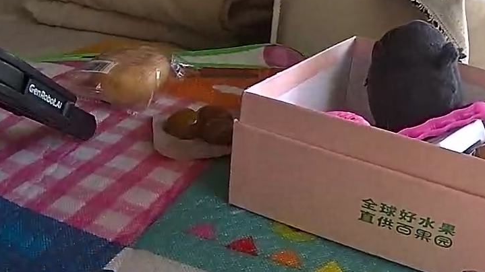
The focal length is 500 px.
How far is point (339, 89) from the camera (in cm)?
40.5
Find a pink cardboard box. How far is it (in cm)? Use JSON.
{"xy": [426, 207], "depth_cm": 23.1}
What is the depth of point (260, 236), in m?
0.26
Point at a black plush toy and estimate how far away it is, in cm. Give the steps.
Pixel: (411, 83)
Opposite edges: (366, 87), (459, 60)
Apparent size = √((459 - 366)² + (87 - 60)²) = 97 px
Actual size ≈ 7.1 cm
Distance = focal length · actual size / apparent size = 500 · 7.1 / 97 = 36.6 cm
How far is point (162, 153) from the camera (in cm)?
32.6
